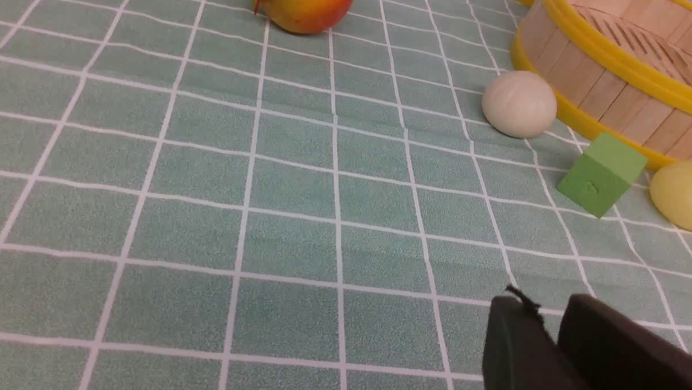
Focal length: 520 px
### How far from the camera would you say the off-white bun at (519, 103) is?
About 14.1 inches

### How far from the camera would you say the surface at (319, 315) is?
About 8.9 inches

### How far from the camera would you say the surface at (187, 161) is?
About 10.5 inches

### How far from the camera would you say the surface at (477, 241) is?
About 11.3 inches

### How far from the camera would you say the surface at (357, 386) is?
About 8.2 inches

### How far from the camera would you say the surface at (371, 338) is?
About 8.9 inches

